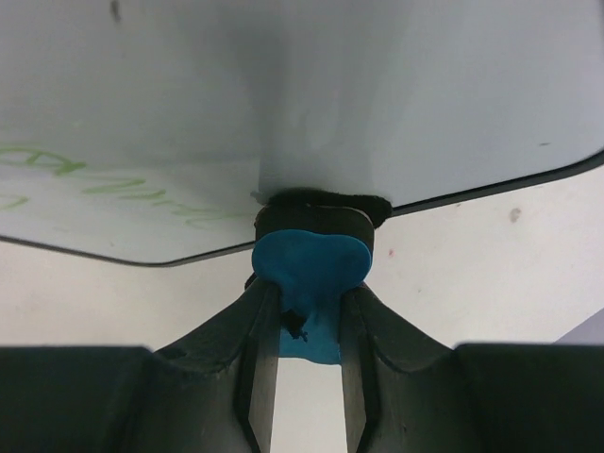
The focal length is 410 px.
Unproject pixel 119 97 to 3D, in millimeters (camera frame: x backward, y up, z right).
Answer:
(-81, 25, -36)

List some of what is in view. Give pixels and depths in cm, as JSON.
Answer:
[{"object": "blue eraser", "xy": [311, 260], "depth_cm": 11.7}]

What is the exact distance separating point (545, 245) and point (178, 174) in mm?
295

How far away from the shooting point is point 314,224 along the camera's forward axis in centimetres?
11.5

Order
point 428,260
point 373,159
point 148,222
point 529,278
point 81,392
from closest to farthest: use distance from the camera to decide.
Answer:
1. point 81,392
2. point 373,159
3. point 148,222
4. point 428,260
5. point 529,278

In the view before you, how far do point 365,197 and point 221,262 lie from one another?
5.03 inches

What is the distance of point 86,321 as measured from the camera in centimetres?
22.3

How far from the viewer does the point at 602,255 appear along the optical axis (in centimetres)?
33.6

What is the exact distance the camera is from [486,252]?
290 millimetres

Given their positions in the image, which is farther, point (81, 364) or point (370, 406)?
point (370, 406)

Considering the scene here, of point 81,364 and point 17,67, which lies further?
point 17,67

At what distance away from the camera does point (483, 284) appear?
1.006ft

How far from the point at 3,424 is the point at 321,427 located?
339 millimetres

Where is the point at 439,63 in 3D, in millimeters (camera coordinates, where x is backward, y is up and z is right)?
(-69, 28, 23)

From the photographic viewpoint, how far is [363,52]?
0.221 feet

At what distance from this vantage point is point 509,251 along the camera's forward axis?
0.297m

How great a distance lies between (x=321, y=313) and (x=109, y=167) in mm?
73

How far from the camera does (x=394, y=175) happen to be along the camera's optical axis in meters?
0.110
